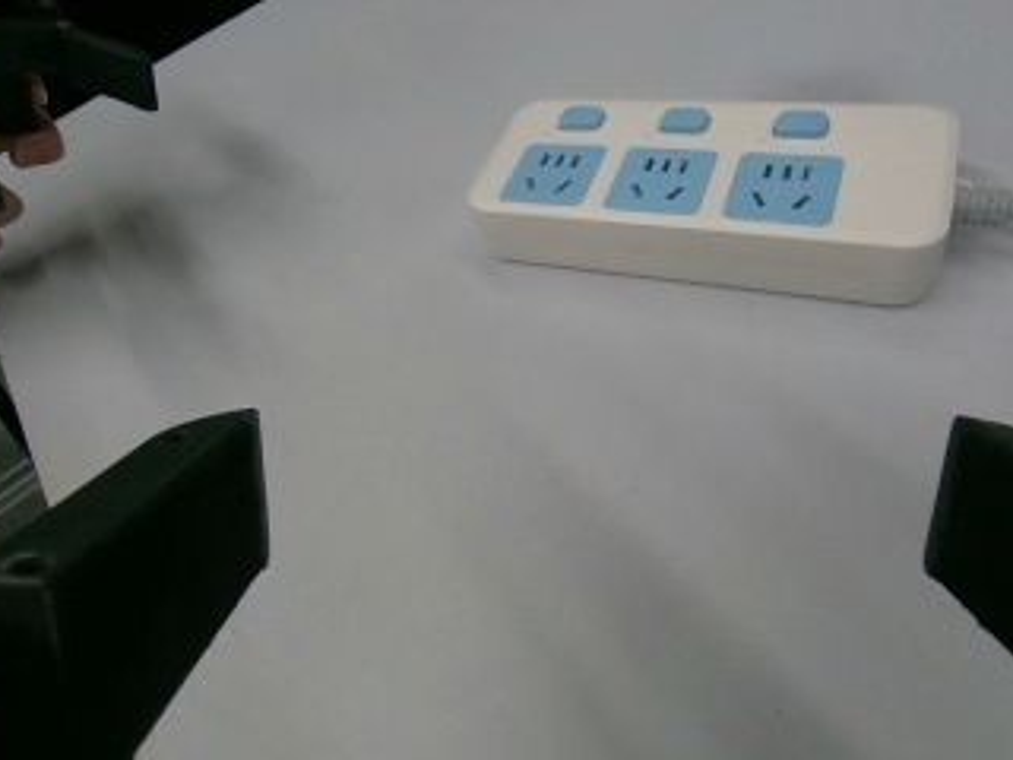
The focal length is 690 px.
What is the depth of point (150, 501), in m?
0.07
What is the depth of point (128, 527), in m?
0.07
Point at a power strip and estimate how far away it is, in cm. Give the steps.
Position in the image: (761, 197)
Endpoints: (473, 189), (951, 206)
Apparent span = sqrt((951 - 473)^2 + (206 - 189)^2) = 478 px
Actual span ≈ 16.3 cm
Depth = focal length * actual span / apparent span = 690 * 16.3 / 478 = 23.5 cm
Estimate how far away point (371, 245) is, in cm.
31.4
